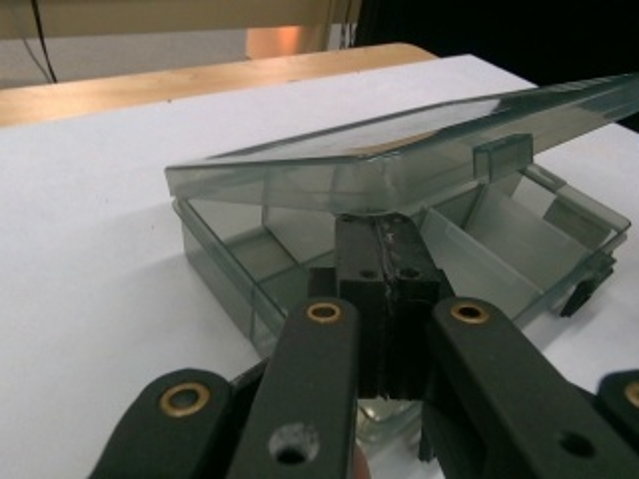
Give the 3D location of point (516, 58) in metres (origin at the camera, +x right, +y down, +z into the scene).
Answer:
(0.493, -0.453, 1.073)

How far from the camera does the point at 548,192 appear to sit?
0.837 ft

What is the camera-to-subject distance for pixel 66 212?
22.8 cm

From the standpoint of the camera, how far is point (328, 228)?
207mm

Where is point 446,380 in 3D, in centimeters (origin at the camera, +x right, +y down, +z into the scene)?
(2.1, 2.3, 7.1)

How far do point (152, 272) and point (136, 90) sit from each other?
0.803 ft

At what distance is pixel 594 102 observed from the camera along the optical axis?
15.3cm

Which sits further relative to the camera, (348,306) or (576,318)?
(576,318)

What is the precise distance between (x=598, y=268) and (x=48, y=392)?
240mm

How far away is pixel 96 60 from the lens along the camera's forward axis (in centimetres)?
199.6

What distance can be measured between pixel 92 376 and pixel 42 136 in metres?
0.183

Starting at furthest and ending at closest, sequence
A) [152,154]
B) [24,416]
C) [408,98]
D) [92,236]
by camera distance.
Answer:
1. [408,98]
2. [152,154]
3. [92,236]
4. [24,416]

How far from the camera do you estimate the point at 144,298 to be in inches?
7.70

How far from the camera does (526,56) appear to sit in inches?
41.26

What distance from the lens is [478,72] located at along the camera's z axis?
1.640 feet

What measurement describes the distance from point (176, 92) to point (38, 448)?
12.77 inches

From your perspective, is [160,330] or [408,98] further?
[408,98]
